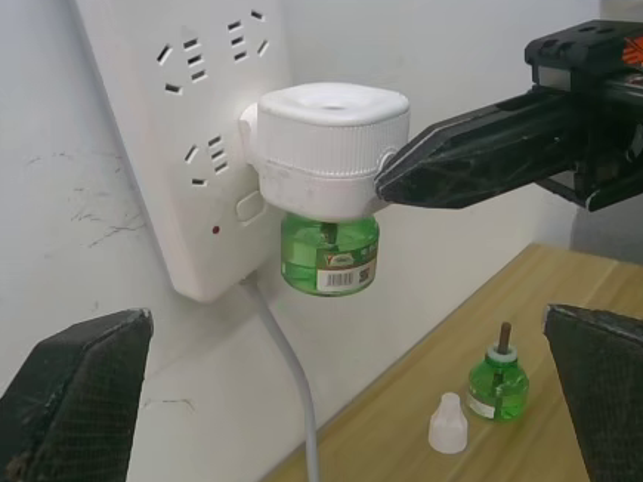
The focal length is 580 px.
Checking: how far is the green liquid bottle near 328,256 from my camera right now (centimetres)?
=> 24.2 cm
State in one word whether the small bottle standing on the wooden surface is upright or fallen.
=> Upright
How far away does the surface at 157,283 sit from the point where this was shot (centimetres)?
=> 27.9 cm
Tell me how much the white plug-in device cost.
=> The photo can't show what the white plug-in device cost.
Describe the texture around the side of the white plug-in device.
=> Its side has a band of fine vertical ridges.
